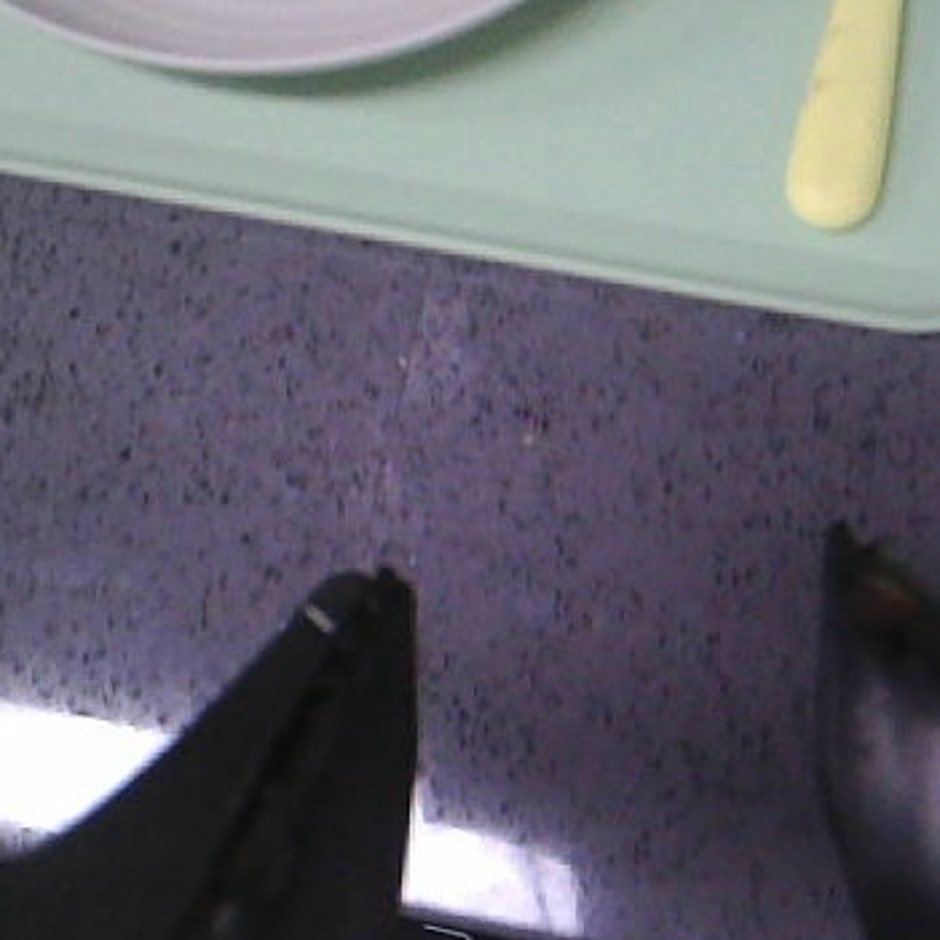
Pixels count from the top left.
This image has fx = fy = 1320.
How far apart are the fingertips and the large light-green tray near (601, 132)? Answer in a sentence.
=> The large light-green tray near (601, 132) lies roughly 217 mm from the fingertips.
